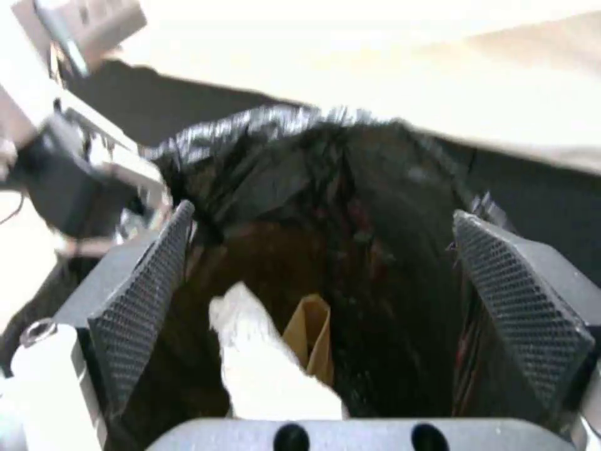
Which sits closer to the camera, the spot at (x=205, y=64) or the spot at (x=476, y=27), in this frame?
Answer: The spot at (x=476, y=27)
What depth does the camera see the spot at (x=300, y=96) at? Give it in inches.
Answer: About 14.7 inches
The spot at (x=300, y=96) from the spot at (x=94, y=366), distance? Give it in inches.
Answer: About 13.3 inches
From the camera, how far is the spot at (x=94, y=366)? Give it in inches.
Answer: About 2.7 inches
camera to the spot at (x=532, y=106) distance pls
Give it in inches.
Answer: About 9.7 inches
